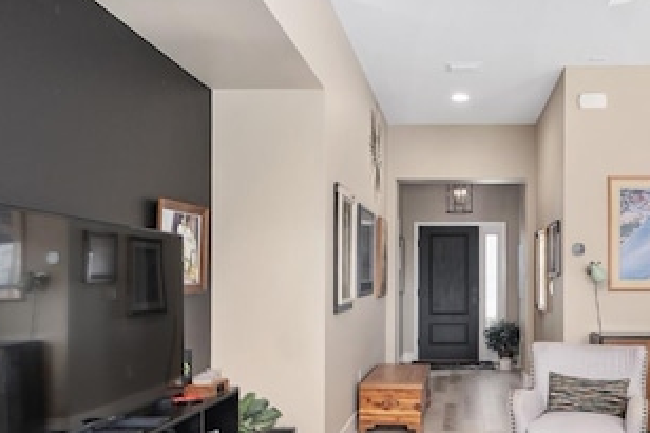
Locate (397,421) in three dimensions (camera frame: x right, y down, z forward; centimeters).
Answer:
(57, 158, 477)

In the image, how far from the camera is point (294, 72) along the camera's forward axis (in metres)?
3.70

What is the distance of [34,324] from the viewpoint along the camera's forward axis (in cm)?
197

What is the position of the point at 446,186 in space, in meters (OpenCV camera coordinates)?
(1.72, -0.40, 8.74)

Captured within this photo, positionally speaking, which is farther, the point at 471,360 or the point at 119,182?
the point at 471,360

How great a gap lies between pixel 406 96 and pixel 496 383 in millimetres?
3484

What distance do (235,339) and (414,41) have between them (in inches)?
94.8

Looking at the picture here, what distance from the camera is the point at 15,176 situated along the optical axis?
241 cm

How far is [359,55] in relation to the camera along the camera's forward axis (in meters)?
5.03

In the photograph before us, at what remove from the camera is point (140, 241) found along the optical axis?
2.57 meters

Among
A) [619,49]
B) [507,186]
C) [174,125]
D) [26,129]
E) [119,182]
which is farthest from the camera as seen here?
[507,186]

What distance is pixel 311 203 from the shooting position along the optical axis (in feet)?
13.0

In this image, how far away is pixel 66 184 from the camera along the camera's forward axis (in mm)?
2701

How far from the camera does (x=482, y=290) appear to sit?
8.76 metres

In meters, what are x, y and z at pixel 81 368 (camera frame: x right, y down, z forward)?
(-0.74, 0.49, 2.15)

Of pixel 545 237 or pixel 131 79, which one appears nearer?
pixel 131 79

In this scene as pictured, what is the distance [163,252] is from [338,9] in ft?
7.20

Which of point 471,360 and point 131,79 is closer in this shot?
point 131,79

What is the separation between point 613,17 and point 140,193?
3047 mm

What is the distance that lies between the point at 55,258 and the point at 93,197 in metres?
0.84

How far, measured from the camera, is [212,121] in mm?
4168

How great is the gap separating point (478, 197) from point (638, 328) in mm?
4326

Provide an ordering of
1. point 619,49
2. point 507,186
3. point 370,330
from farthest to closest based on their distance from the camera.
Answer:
point 507,186, point 370,330, point 619,49
